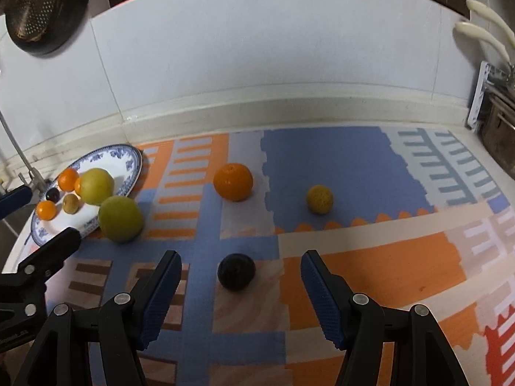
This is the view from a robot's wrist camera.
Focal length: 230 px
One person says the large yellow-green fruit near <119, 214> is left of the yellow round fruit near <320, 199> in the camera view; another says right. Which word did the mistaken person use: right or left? right
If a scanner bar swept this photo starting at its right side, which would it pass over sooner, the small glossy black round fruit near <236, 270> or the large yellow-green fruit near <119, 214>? the small glossy black round fruit
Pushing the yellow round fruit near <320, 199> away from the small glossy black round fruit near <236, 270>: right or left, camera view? right
